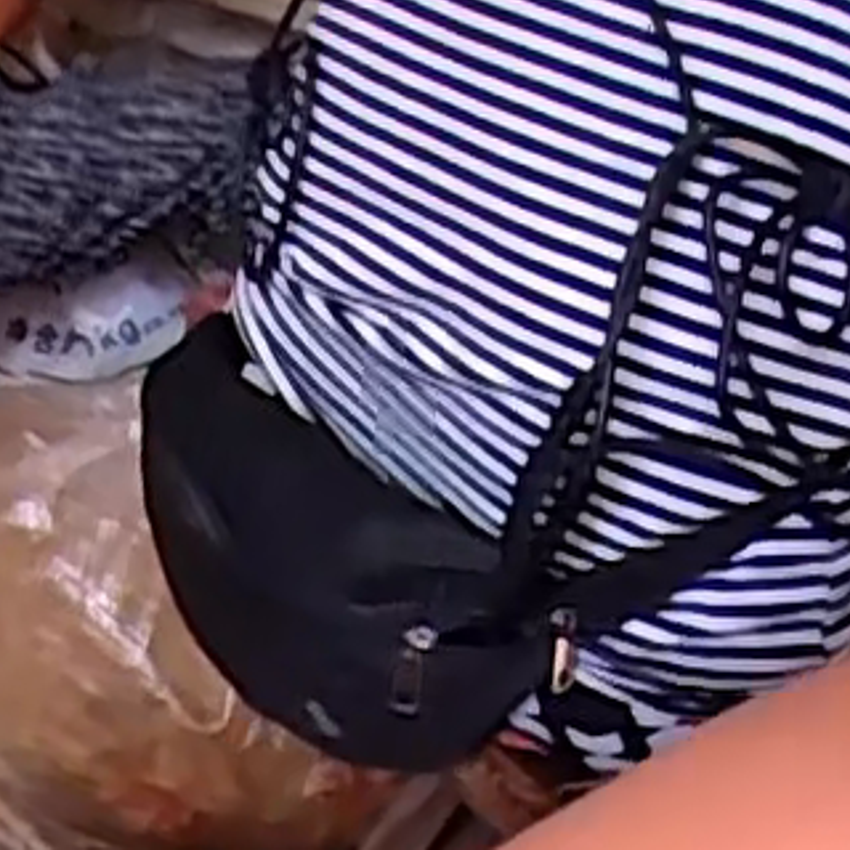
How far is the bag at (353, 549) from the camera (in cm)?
77.6
